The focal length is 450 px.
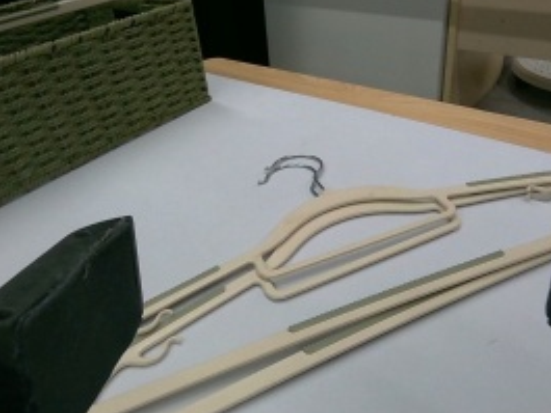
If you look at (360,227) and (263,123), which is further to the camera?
(263,123)

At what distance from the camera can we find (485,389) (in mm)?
225

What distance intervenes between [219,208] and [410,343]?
194mm

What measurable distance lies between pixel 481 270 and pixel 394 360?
89 mm

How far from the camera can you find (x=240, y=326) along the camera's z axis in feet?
0.919

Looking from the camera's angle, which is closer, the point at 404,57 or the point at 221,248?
the point at 221,248

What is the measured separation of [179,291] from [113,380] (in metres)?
0.069

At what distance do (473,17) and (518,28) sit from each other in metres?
0.136

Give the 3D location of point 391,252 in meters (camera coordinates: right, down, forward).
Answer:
(0.082, 0.032, 0.311)

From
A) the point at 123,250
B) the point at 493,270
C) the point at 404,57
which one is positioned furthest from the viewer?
the point at 404,57

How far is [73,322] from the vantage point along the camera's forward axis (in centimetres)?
7.0

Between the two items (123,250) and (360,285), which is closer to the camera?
(123,250)

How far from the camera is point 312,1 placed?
1602 mm

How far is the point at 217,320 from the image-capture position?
0.286 meters

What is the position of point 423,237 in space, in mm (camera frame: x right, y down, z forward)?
(106, 22, 318)

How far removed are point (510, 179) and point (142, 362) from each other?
30.4cm

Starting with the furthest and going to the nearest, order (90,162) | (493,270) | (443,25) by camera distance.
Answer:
(443,25) → (90,162) → (493,270)

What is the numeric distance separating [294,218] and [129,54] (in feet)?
0.864

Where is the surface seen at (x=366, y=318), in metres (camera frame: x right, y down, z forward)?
(0.056, 0.068, 0.270)

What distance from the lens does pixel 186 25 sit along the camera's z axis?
1.671 feet

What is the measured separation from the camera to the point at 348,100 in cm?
56.4

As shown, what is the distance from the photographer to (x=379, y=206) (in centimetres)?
35.3

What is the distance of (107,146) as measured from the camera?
1.600ft
